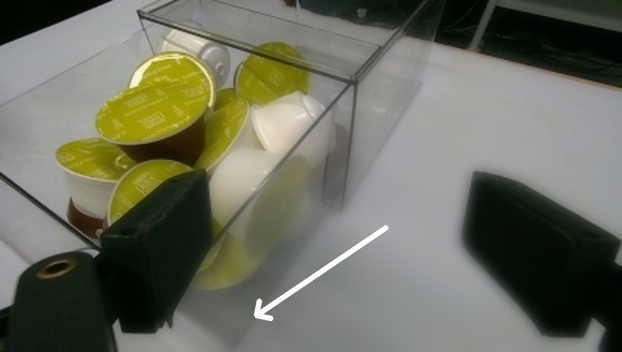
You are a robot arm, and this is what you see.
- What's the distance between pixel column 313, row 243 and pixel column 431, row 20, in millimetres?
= 201
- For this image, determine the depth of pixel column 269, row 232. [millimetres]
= 148
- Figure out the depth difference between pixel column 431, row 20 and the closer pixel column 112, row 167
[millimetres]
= 101
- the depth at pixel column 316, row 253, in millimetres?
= 214
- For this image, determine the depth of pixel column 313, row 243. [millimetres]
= 219
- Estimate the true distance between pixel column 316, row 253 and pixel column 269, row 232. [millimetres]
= 74
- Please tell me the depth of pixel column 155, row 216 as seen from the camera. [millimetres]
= 67
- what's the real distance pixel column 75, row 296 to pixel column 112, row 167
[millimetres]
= 122
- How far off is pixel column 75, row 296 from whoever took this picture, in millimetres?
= 51
